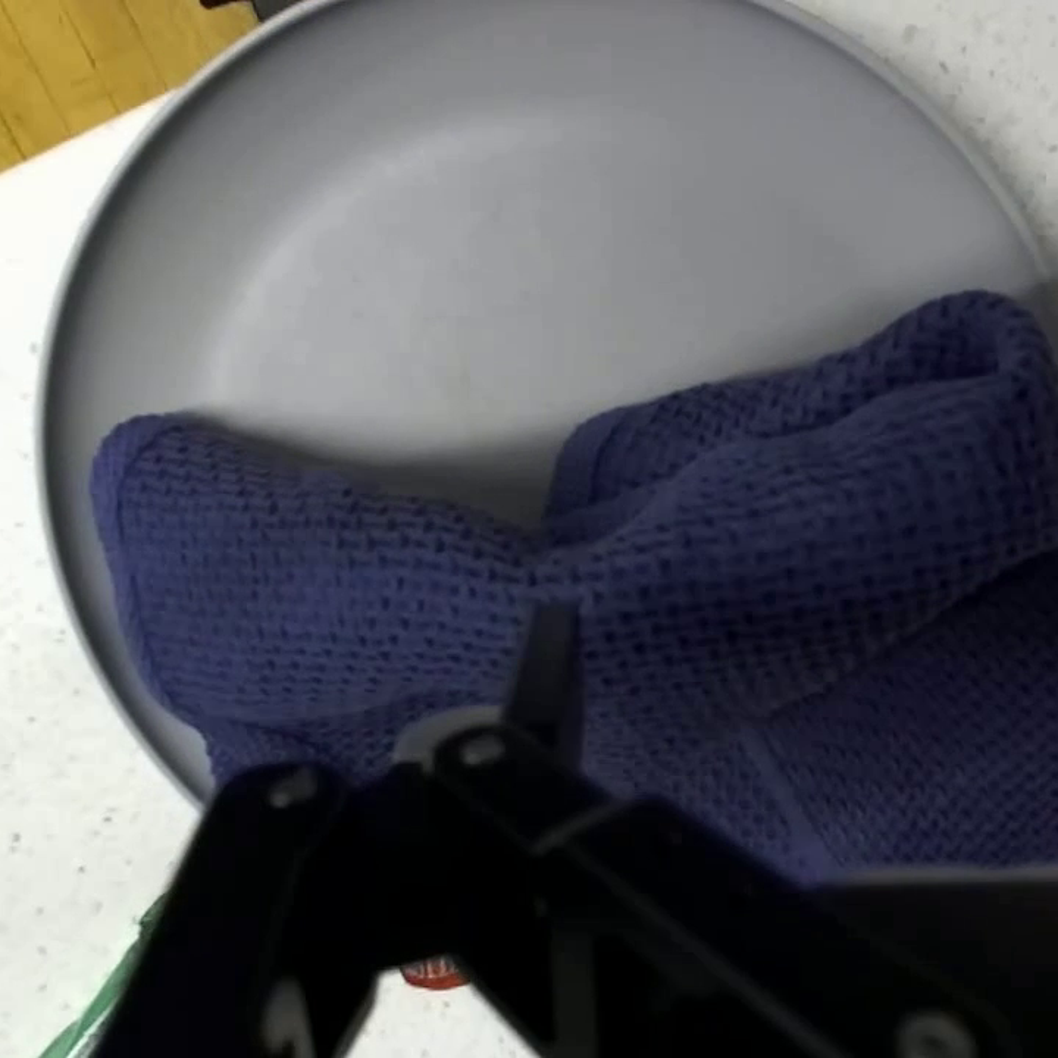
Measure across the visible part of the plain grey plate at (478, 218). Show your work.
Physical size ≈ 23.6 cm
Edges: (45, 493), (929, 107)
Apparent size = √((929 - 45)² + (493 - 107)²) = 965 px
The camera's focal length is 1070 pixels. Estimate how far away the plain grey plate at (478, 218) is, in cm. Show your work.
Depth = focal length × physical size / apparent size = 1070 × 23.6 / 965 = 26.2 cm
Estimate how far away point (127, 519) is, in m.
0.248
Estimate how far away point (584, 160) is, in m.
0.252
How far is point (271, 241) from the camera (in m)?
0.261
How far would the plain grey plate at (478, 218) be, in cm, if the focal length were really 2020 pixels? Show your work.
Depth = focal length × physical size / apparent size = 2020 × 23.6 / 965 = 49.4 cm
